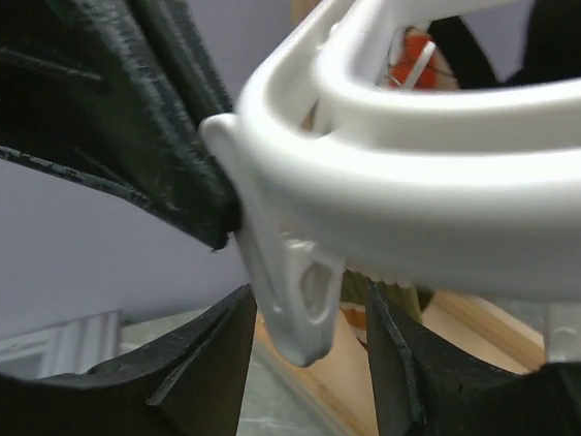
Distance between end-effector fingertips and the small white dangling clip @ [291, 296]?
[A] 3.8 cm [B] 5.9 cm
B
